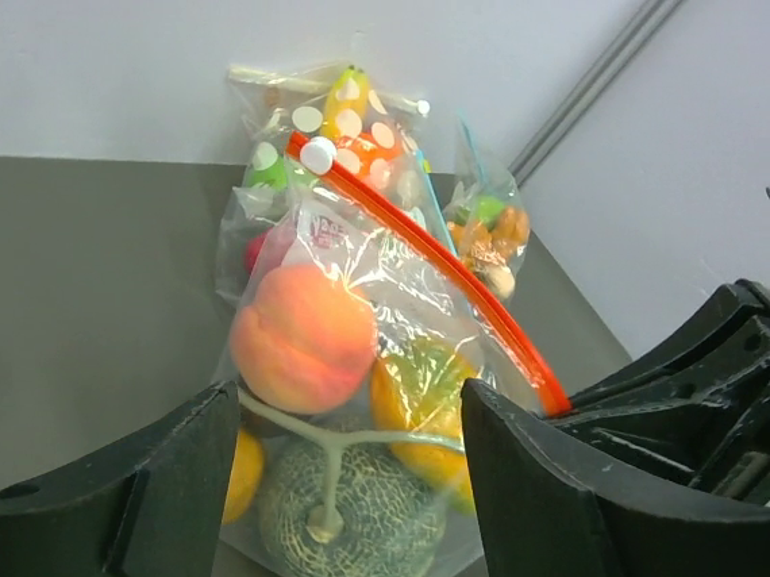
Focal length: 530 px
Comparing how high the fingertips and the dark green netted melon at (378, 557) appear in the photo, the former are higher.
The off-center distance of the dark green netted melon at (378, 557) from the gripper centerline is 2 centimeters to the right.
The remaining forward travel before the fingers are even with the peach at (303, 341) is 8 centimeters.
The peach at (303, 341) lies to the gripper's left.
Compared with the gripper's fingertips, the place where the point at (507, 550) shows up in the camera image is lower.
